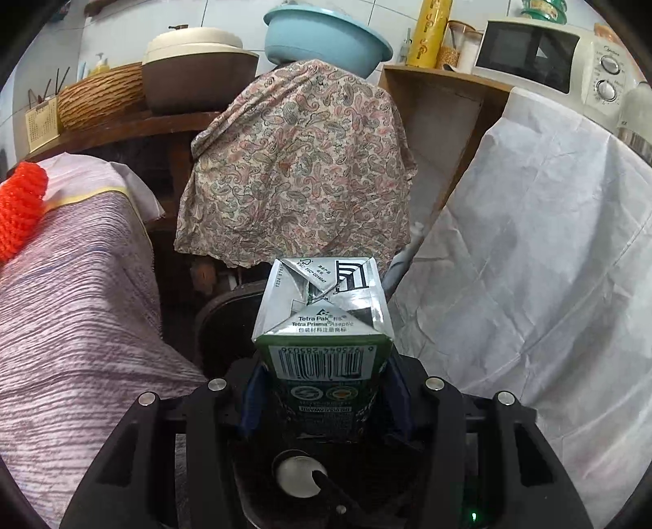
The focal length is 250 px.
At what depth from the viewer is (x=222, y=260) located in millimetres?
598

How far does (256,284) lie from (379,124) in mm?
428

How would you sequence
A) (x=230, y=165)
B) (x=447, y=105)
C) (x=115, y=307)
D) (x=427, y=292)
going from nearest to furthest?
(x=115, y=307), (x=230, y=165), (x=427, y=292), (x=447, y=105)

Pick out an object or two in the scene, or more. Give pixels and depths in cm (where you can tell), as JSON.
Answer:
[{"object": "white sheet", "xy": [530, 265], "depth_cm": 27.2}, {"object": "microwave", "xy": [542, 52]}, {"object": "red foam net", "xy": [20, 207]}, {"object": "dark trash bin", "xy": [220, 308], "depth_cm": 27.9}, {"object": "green drink carton", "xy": [321, 325], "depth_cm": 7.8}, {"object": "striped purple cloth", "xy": [73, 317]}]

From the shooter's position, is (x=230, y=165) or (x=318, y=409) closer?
(x=318, y=409)

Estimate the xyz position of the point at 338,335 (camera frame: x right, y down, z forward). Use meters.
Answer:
(0.004, 0.019, 0.075)

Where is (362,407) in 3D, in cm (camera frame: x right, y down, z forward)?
(1.5, 5.8, 9.7)

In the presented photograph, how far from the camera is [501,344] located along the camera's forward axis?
1.058 feet

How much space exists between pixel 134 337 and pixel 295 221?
51.9 centimetres

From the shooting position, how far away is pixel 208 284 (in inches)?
26.71

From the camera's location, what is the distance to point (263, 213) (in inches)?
21.72

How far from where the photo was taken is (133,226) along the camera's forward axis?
0.149m

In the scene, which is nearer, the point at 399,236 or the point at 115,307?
the point at 115,307

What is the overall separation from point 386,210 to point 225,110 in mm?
455

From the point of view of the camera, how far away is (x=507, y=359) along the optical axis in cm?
30.8

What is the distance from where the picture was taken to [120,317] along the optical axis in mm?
89

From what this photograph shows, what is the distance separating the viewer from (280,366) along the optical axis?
0.083m

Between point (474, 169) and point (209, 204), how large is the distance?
1.805 ft
